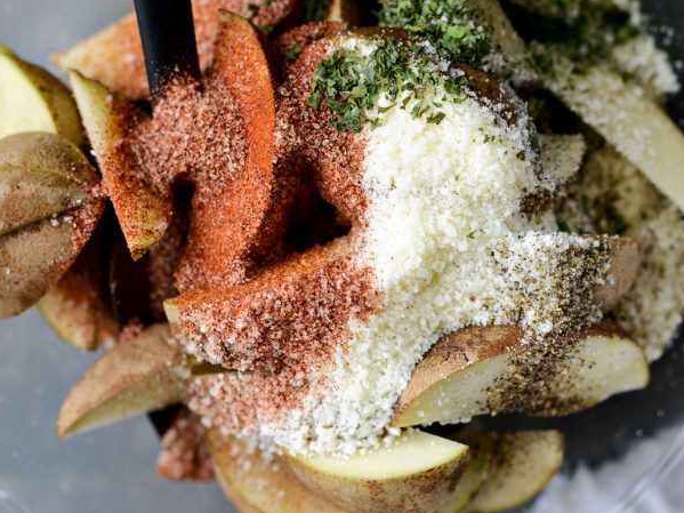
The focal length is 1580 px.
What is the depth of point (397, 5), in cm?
36.7
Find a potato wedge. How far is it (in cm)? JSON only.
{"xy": [598, 88], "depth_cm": 39.3}
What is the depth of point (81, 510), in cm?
42.3
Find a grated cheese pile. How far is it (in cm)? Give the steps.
Pixel: (443, 263)
Endpoints: (321, 449), (532, 126)
Span in pixels = √((532 − 321)² + (449 − 126)²) = 386 px
Real span ≈ 8.6 cm
Distance from the camera = focal length × real span / span in pixels = 1580 × 8.6 / 386 = 35.2 cm
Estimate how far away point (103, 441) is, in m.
0.428
